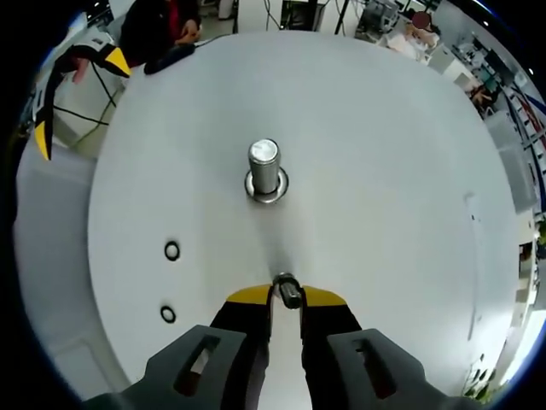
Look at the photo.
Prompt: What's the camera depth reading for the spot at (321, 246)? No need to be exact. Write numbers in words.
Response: one hundred fifty-three millimetres

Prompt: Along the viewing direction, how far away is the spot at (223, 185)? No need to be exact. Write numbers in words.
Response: one hundred sixty-two millimetres

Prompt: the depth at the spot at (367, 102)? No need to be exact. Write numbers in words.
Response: two hundred five millimetres

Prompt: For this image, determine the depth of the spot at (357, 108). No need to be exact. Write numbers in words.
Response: one hundred ninety-eight millimetres

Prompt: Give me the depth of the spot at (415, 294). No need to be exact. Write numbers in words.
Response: one hundred forty-three millimetres

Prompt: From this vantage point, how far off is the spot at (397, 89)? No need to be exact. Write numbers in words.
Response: two hundred twenty-eight millimetres

